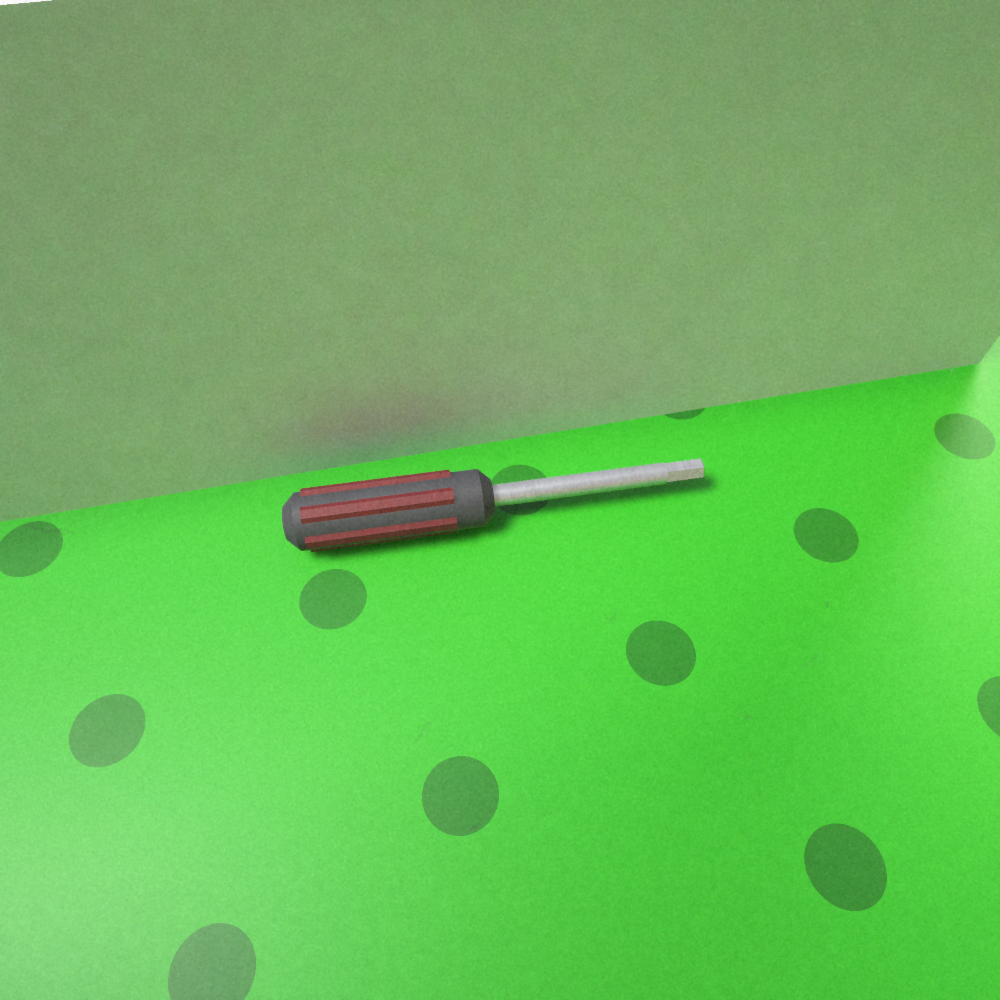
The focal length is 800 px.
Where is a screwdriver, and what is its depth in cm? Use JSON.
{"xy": [442, 502], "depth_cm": 19.4}
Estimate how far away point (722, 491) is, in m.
0.213
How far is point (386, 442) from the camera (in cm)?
21.3
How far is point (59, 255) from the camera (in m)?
0.148
